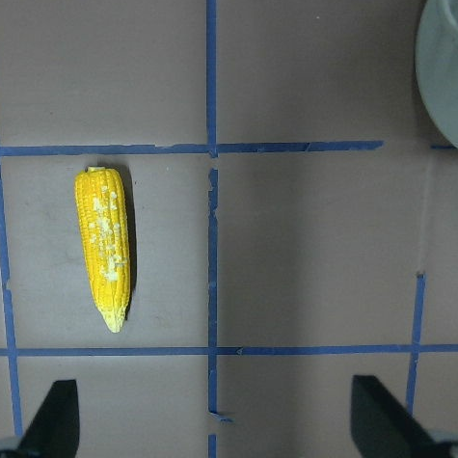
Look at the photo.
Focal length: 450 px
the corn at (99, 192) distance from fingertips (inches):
12
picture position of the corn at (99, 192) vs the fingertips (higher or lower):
higher
